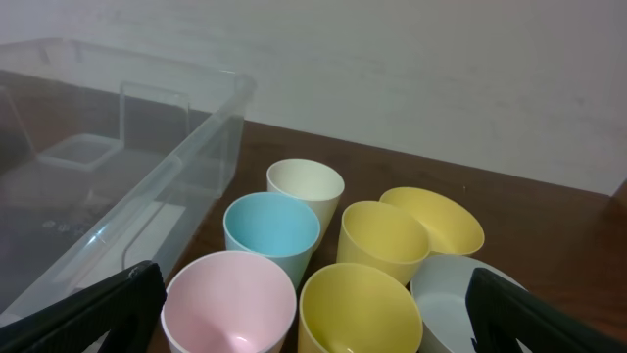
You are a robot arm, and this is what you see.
- In the camera image, is it false that the yellow cup at (358, 309) isn't on the pink cup at (229, 300)'s left?
- no
- Cropping steadily from the left border, which object starts losing pixels first: the yellow cup at (358, 309) or the pink cup at (229, 300)?
- the pink cup
